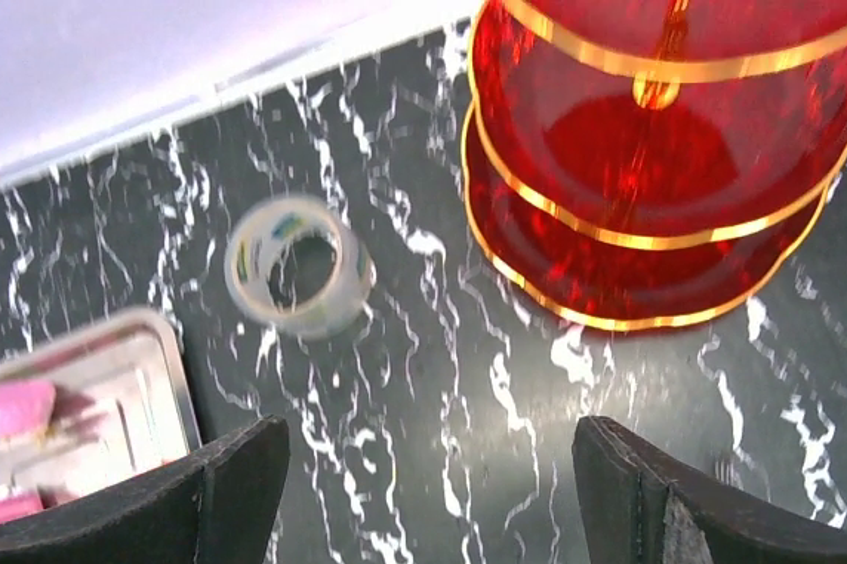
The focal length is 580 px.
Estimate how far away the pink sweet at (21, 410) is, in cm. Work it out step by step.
Real size ≈ 4.2 cm
Endpoints: (21, 381), (21, 434)
Size in the image = 434 - 381 = 53 px
Distance = focal length * real size / size in the image = 580 * 4.2 / 53 = 46.0 cm
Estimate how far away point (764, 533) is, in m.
0.07
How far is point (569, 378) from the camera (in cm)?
40.7
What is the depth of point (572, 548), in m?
0.39
